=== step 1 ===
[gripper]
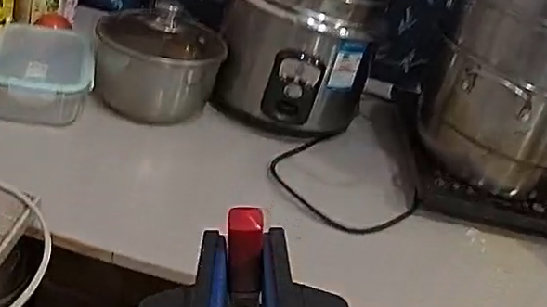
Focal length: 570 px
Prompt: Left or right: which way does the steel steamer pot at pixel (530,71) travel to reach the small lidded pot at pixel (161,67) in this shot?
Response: Left

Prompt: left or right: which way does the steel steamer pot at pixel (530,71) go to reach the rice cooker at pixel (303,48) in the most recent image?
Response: Left

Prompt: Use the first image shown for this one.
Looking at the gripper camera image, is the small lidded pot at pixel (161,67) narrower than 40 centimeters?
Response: Yes

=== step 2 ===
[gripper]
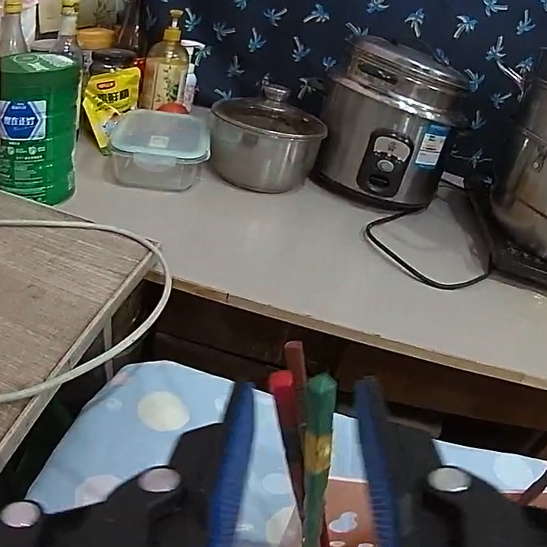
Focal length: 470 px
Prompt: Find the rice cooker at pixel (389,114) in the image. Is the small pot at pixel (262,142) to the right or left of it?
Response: Left

